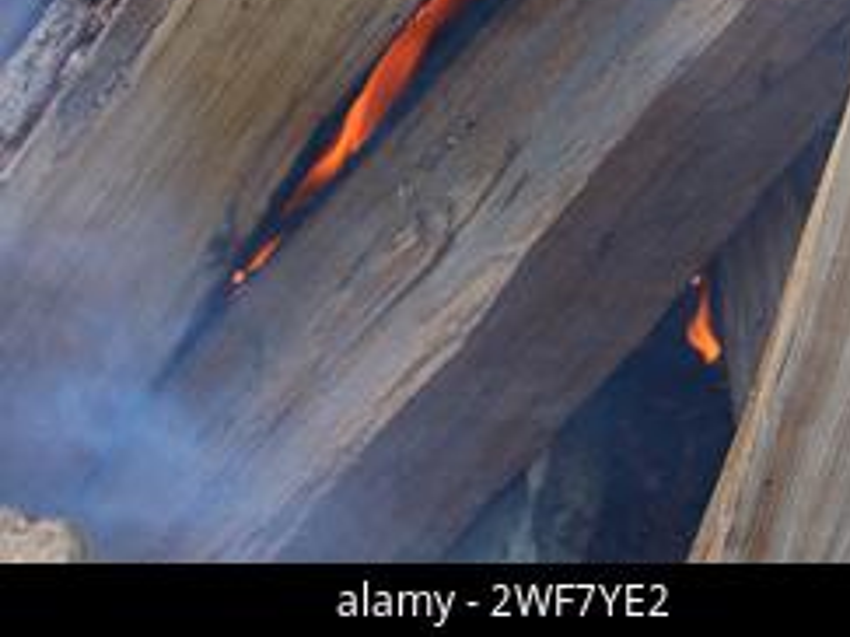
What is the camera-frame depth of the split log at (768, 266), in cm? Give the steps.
Opposite edges: (835, 122), (736, 423)
Physical size across the line of sight ~ 11.3 cm
Size in pixels = sqrt((835 - 736)**2 + (423 - 122)**2) = 317 px
Focal length ~ 6470 px
Distance = focal length * physical size / size in pixels = 6470 * 11.3 / 317 = 230.6 cm
